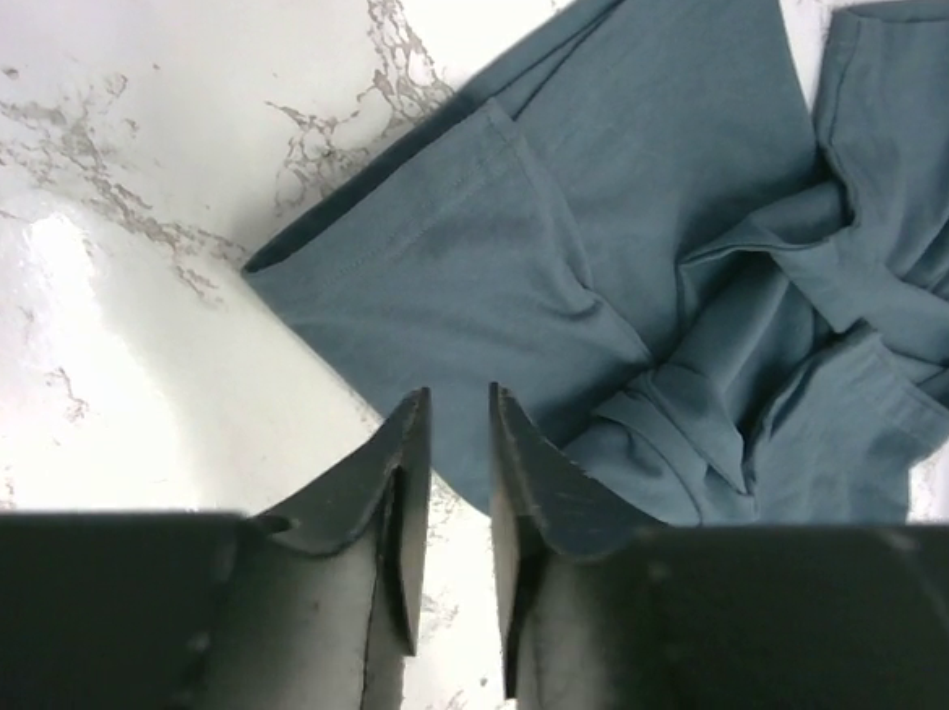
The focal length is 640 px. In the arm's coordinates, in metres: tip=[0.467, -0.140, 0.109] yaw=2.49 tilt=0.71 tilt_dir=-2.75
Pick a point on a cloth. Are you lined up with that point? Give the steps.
Cloth: at (716, 284)
Where the gripper would land if it went straight down: (357, 311)
Gap right in the picture ≈ 0.166 m
Gap up in the picture ≈ -0.004 m
Picture right, in the arm's axes = (cos(yaw), sin(yaw)) = (cos(2.49), sin(2.49)) = (-0.795, 0.606)
Picture up, in the arm's axes = (-sin(yaw), cos(yaw)) = (-0.606, -0.795)
Move = gap right × picture right + gap up × picture up = 0.166 × (-0.795, 0.606) + (-0.004) × (-0.606, -0.795) = (-0.130, 0.104) m
New position = tip + move = (0.467, -0.140) + (-0.130, 0.104) = (0.337, -0.036) m
Distance to move = √((-0.130)² + 0.104²) = 0.166 m
Lined up (within 0.02 m)? 0.166 ≥ 0.02, so no
